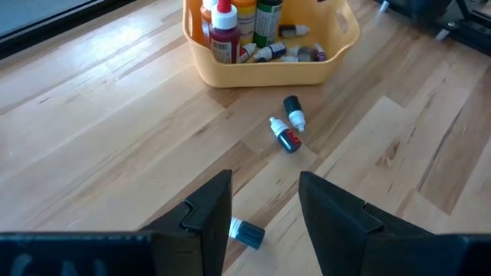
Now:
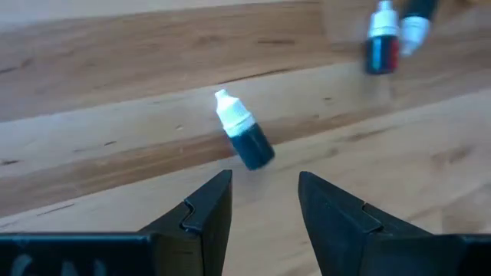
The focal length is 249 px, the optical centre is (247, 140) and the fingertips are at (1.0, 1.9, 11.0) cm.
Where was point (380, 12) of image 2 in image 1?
[272, 123]
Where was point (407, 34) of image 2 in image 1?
[294, 121]
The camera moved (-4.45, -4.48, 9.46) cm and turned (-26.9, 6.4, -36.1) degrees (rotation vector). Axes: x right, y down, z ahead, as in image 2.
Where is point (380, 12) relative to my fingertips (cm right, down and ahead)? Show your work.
Same point in image 1: (272, 123)
Lens distortion: small
Without the rotation = (272, 123) rotated by (26.9, -6.4, 36.1) degrees = (292, 14)
Parallax in x = 292 - 380 = -88 px
Pixels from centre = 292 - 247 = 45 px
Depth = (focal length * move right - pixels from centre * move ahead) / parallax = (249 * (-4.45) - 45 * 9.46) / (-88) = (-1108.05 - 425.7) / (-88) = -1533.75 / (-88) = 17.4 cm
Right of the camera ~ 9.4 cm
Down from the camera ~ -9.0 cm
From the fingertips = (right, down, depth) - fingertips = (9.4, -9.0, 17.4) - (1.0, 1.9, 11.0) = (8.4, -10.9, 6.4) cm
If I closed now, would that point be between the fingertips? no
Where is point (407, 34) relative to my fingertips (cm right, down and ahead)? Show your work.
Same point in image 1: (294, 121)
Lens distortion: small
Without the rotation = (294, 121) rotated by (26.9, -6.4, 36.1) degrees = (312, 28)
Parallax in x = 312 - 407 = -95 px
Pixels from centre = 312 - 247 = 65 px
Depth = (focal length * move right - pixels from centre * move ahead) / parallax = (249 * (-4.45) - 65 * 9.46) / (-95) = (-1108.05 - 614.9) / (-95) = -1722.95 / (-95) = 18.1 cm
Right of the camera ~ 11.8 cm
Down from the camera ~ -7.7 cm
From the fingertips = (right, down, depth) - fingertips = (11.8, -7.7, 18.1) - (1.0, 1.9, 11.0) = (10.8, -9.6, 7.1) cm
If I closed now, would that point be between the fingertips? no
